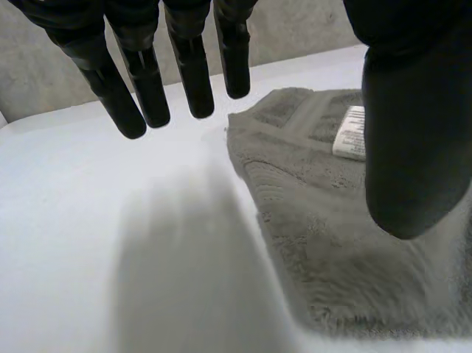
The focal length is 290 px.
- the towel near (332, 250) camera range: 0.168m
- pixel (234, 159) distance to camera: 0.282m
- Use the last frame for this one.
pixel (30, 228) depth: 0.245m
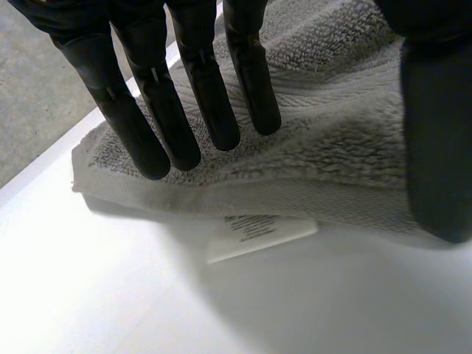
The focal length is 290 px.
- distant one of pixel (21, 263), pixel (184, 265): Pixel (21, 263)
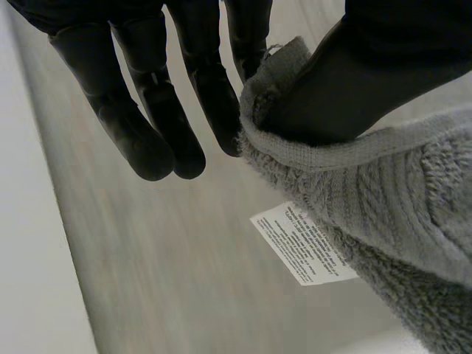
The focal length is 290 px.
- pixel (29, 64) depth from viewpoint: 0.557m
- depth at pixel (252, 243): 0.519m
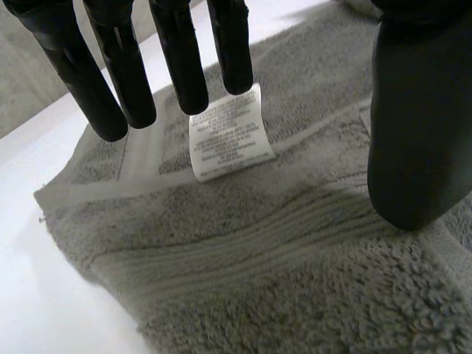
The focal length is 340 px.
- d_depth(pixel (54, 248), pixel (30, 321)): 0.045m
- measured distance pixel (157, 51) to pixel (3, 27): 0.243m
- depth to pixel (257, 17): 0.499m
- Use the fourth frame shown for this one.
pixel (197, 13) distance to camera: 0.686m
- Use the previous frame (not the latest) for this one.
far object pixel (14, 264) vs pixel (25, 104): Pixel (25, 104)
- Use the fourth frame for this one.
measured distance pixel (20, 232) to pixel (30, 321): 0.108m
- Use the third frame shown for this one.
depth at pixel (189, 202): 0.532m
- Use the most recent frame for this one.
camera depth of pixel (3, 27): 0.532m
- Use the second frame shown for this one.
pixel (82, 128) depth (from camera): 0.496m
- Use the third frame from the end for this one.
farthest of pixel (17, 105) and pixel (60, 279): Pixel (17, 105)
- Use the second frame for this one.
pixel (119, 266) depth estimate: 0.154m
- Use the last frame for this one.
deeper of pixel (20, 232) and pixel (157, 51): Pixel (157, 51)
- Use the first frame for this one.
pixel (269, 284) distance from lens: 0.160m
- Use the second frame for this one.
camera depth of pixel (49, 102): 0.532m
